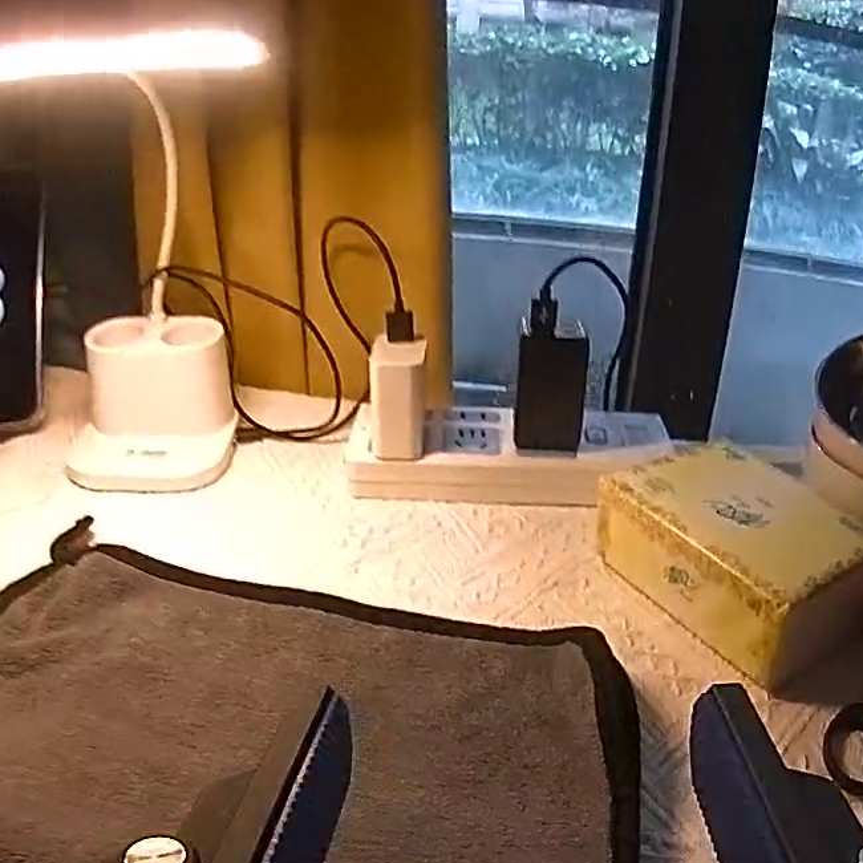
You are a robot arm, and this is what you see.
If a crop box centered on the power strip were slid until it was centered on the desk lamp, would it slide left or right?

Left

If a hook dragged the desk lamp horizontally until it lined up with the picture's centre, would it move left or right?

Right

